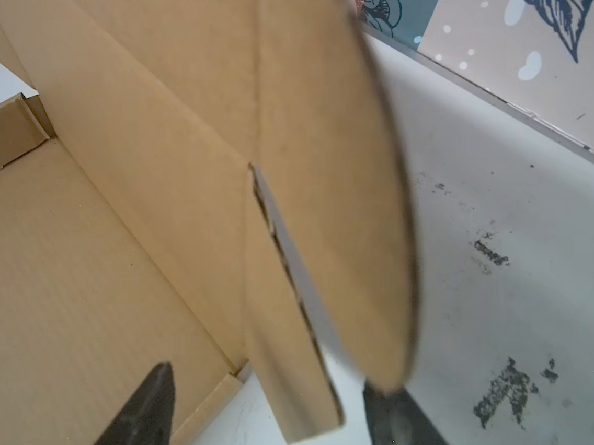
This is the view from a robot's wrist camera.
What distance is the box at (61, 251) from the robot's fingertips? I need it in cm.
25.2 cm

